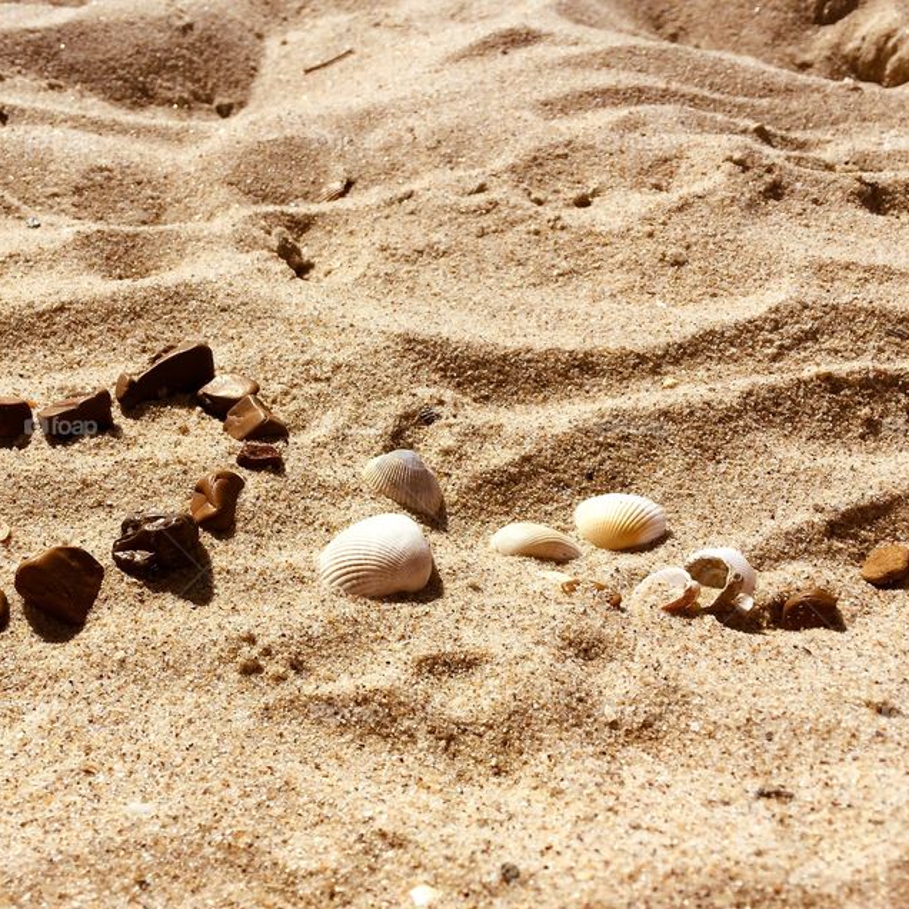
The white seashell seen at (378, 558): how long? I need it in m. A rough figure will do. ~0.03 m
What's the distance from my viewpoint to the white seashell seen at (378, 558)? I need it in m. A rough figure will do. ~0.39 m
